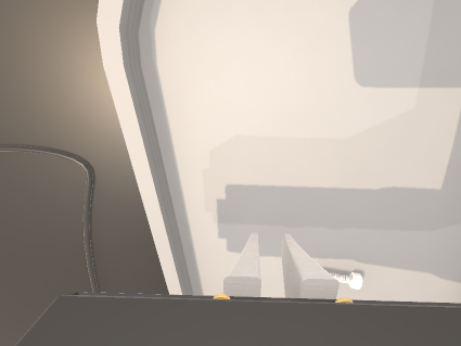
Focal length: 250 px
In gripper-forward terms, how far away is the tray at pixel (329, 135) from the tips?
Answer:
Roughly 2.4 cm.
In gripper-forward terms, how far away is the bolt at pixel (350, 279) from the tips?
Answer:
Roughly 1.8 cm.
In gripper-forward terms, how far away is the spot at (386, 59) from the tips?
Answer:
Roughly 2.4 cm.
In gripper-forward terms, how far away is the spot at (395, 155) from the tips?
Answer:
Roughly 2.4 cm.
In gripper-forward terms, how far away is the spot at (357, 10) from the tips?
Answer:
Roughly 2.4 cm.
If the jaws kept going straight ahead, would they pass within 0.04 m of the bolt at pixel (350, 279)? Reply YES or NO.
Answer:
NO.
